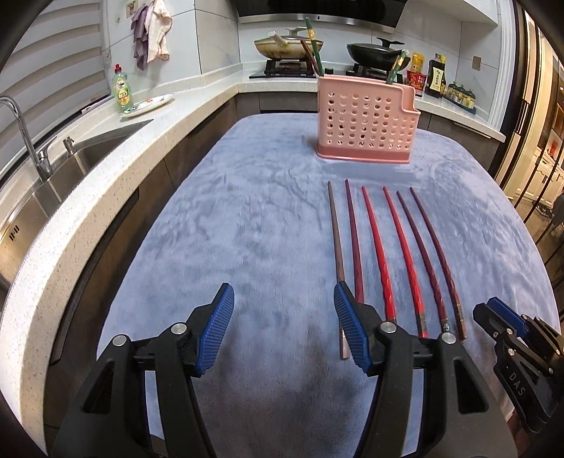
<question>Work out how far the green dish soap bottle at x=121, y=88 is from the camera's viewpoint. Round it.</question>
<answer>Maybe 55 cm.</answer>
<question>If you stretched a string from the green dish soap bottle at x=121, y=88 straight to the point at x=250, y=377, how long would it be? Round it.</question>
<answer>That's roughly 101 cm.</answer>
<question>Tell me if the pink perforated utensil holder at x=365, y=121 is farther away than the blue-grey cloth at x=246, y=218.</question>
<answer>yes</answer>
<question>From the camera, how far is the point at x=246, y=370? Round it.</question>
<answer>Roughly 15 cm from the viewpoint.</answer>
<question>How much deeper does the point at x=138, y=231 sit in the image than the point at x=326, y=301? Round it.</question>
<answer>Roughly 12 cm.</answer>
